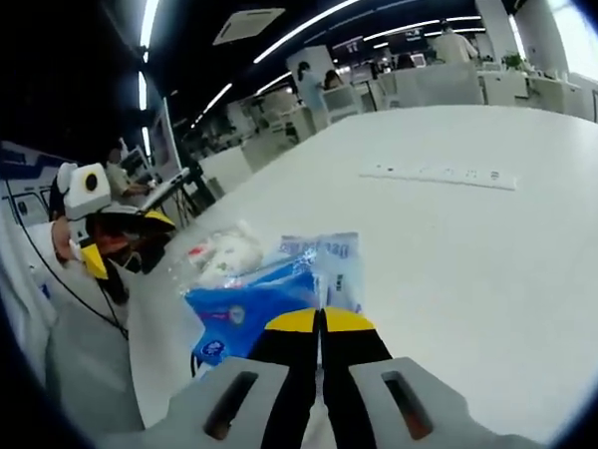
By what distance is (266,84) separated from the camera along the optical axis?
458.1 cm

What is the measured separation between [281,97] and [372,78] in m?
2.912

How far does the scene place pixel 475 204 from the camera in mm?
204

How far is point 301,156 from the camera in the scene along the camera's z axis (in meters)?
0.688

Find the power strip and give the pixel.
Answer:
(438,173)

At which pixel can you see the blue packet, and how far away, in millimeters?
(245, 314), 158 millimeters

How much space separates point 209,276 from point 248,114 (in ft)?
18.674

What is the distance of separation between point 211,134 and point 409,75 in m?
5.226

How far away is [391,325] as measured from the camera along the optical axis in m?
0.156

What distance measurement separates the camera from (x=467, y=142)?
32.3 cm

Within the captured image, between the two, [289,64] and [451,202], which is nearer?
[451,202]

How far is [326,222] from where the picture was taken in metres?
0.322

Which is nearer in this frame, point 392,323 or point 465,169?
point 392,323

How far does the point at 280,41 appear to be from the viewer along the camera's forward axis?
11.420 feet

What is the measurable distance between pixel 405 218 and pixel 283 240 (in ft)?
0.536

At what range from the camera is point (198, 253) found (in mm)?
302

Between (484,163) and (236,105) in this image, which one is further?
(236,105)

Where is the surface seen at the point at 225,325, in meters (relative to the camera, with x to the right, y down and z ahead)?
(-0.066, 0.091, 0.165)

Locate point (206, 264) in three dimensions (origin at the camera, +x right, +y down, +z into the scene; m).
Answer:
(-0.122, 0.054, 0.256)
